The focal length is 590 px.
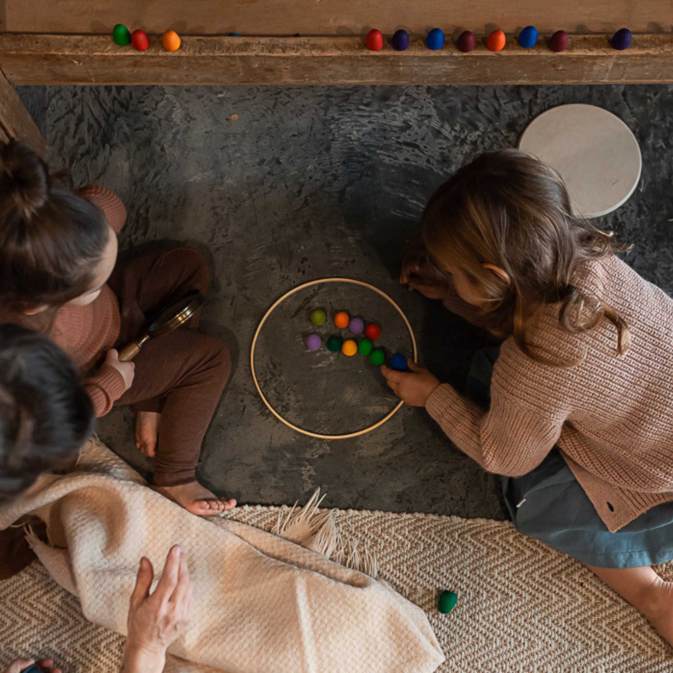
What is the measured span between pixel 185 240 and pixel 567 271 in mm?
723

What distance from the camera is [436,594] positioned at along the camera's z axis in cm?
112

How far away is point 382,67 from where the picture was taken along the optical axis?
113 centimetres

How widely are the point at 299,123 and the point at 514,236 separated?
58 cm

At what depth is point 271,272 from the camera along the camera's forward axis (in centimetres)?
117

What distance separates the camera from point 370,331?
3.74 feet

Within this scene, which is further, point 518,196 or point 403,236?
point 403,236

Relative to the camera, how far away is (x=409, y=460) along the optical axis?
3.78ft

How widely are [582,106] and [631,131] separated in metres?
0.11

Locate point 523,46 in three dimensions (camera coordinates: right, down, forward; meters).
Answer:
(0.33, -0.52, 1.06)

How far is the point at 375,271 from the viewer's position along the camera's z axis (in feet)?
3.84

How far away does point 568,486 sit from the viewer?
1.05 m

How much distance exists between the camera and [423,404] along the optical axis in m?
1.10

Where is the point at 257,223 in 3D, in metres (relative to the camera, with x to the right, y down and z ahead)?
(-0.16, -0.22, 1.18)

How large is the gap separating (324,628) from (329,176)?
0.83m

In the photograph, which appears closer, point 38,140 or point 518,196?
point 518,196

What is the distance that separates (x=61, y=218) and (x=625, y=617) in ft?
3.80

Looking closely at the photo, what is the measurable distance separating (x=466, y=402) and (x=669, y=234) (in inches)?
21.5

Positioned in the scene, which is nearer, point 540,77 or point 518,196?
point 518,196

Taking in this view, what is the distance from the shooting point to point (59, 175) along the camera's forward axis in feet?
3.22

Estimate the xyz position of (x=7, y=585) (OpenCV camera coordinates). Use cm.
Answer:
(-61, 46, 111)
